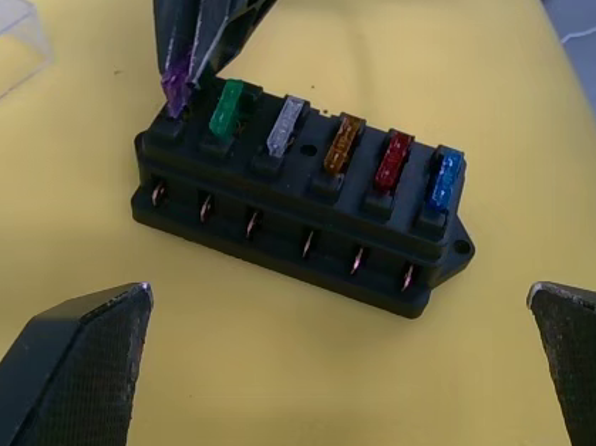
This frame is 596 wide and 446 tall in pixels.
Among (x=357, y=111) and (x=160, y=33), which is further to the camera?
(x=357, y=111)

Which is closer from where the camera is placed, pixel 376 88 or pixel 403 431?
pixel 403 431

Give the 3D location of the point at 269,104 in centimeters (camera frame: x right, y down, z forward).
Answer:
(-0.9, -3.6, 17.3)

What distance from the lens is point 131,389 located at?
8.9 cm

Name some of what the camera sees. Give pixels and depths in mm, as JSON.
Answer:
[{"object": "fuse box", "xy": [296, 209], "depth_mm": 162}]

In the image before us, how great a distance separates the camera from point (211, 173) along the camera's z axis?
16.2cm

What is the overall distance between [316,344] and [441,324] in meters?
0.040

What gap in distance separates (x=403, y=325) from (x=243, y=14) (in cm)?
10.2

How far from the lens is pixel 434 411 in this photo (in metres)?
0.152

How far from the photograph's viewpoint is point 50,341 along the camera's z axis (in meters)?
0.069

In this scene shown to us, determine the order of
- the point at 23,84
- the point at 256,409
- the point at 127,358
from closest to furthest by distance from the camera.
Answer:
the point at 127,358 → the point at 256,409 → the point at 23,84

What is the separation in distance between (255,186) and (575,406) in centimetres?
10.0

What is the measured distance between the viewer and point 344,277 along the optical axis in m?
0.168

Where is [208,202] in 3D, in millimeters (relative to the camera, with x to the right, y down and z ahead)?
(-27, -6, 170)

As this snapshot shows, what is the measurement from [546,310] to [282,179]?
3.31 inches

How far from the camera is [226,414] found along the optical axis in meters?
0.144

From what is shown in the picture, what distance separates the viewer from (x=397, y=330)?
168 mm

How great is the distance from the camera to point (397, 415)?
0.491 feet
